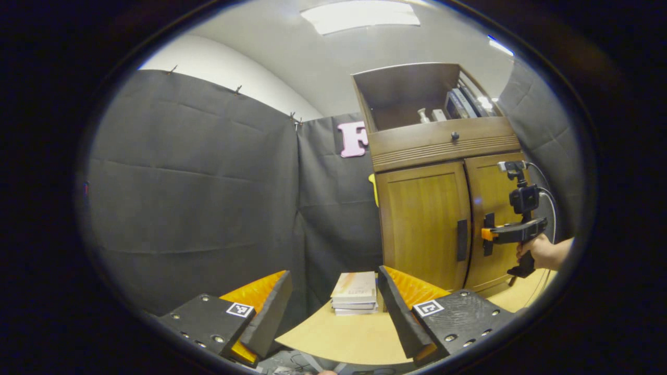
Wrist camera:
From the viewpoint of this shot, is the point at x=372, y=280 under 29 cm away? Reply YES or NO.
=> NO
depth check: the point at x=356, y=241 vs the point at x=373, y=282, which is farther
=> The point at x=356, y=241
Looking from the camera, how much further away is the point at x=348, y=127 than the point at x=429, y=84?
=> About 64.6 cm
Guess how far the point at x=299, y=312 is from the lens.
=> About 81.5 cm
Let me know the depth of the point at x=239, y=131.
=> About 88.5 cm
